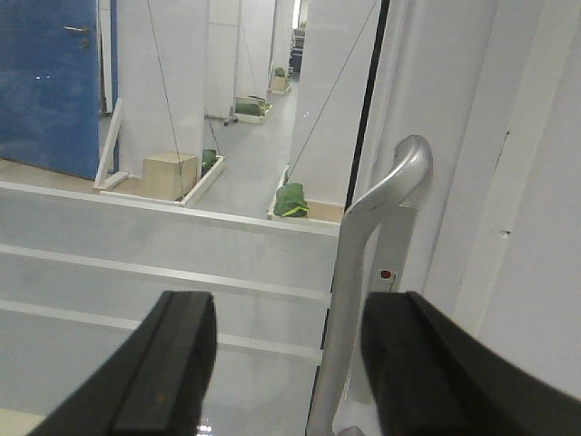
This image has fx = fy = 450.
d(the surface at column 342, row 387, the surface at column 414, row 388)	338 millimeters.
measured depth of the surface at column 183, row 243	426 millimeters.
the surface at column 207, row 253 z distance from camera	428 millimeters.
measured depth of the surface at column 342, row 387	391 millimeters.
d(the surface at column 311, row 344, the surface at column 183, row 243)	162 millimeters.
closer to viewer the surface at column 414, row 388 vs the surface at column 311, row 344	The surface at column 414, row 388.
